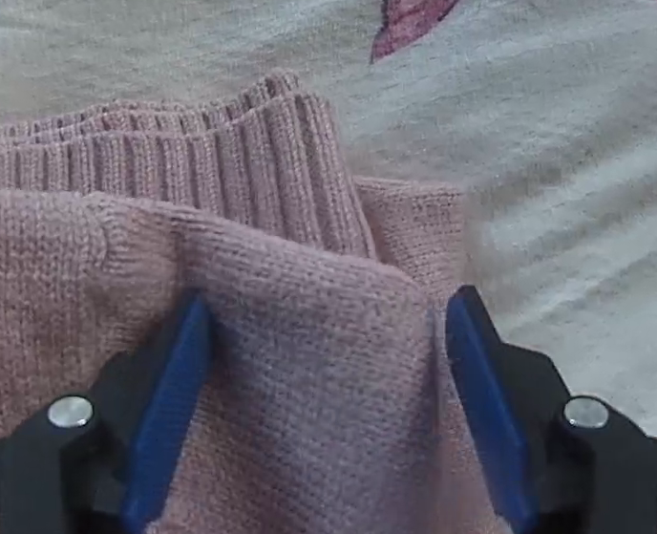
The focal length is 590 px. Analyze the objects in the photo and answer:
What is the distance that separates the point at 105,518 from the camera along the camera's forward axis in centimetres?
6.8

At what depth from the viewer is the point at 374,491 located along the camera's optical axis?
0.114 m

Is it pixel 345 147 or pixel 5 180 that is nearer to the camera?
pixel 5 180

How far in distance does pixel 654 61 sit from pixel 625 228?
0.221 ft

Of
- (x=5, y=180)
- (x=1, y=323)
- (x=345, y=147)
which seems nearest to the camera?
(x=1, y=323)

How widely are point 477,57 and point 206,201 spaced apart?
0.101m

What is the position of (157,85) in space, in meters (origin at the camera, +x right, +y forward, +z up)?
(-0.054, 0.171, 0.055)

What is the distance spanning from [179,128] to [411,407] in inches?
4.01

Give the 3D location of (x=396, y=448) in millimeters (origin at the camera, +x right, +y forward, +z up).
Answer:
(14, 115, -37)

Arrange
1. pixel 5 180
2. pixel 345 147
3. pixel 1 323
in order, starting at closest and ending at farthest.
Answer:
pixel 1 323 → pixel 5 180 → pixel 345 147

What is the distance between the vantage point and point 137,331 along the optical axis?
12.6cm

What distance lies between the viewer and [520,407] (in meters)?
0.084

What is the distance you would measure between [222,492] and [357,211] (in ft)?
0.260

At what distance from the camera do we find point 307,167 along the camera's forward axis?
0.514 ft

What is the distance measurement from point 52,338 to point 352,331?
0.219 feet

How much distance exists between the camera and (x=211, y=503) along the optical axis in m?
0.126

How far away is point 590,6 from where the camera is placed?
185mm

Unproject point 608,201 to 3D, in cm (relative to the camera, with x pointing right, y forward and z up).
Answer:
(9.6, 18.4, 2.0)

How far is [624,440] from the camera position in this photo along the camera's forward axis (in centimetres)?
7.2

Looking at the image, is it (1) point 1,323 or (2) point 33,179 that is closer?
(1) point 1,323

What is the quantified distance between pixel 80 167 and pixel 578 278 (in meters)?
0.157

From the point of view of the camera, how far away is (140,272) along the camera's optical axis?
0.125 metres

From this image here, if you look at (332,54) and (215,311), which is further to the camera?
(332,54)
